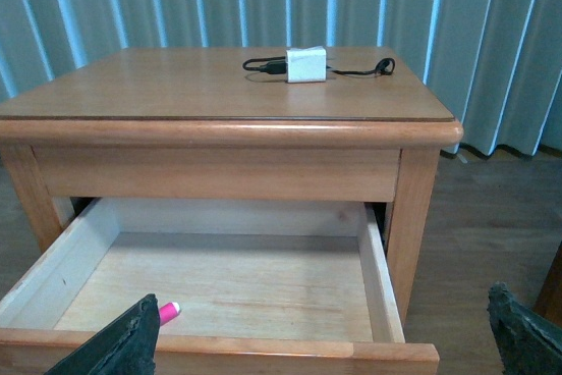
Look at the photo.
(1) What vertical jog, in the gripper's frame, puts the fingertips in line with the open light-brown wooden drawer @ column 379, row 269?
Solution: 6.6 in down
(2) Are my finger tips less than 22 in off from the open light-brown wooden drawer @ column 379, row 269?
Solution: yes
